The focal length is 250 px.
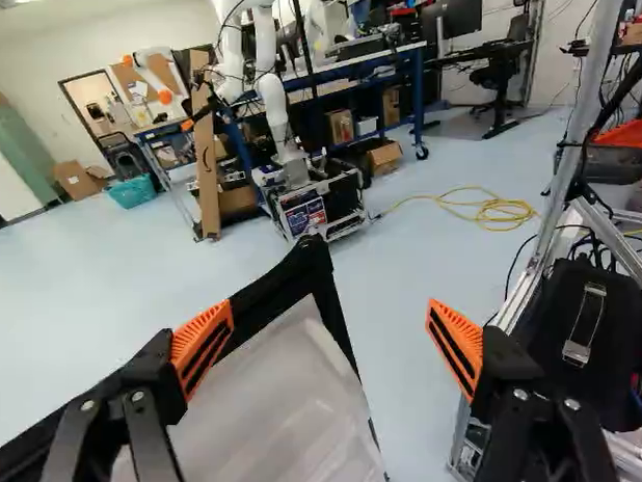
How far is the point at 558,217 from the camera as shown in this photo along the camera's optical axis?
0.40m

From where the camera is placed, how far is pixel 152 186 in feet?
11.76

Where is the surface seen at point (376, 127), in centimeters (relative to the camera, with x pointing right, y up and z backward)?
(52.9, 107.8, -238.0)

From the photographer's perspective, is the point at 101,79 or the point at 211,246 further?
the point at 101,79

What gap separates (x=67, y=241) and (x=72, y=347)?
229.8 centimetres

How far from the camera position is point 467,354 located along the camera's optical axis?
0.404 feet

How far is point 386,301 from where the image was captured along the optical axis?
1200mm

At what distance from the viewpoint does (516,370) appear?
104 mm

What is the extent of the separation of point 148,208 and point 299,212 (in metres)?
2.87

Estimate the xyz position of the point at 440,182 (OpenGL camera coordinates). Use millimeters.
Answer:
(1024, 501, -2109)

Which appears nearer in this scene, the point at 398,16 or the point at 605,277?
the point at 605,277

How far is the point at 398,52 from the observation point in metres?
2.07

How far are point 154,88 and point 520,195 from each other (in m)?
4.95

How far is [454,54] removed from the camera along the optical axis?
9.323 feet

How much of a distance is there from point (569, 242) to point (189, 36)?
6.40 m

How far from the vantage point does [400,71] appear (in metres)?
2.21
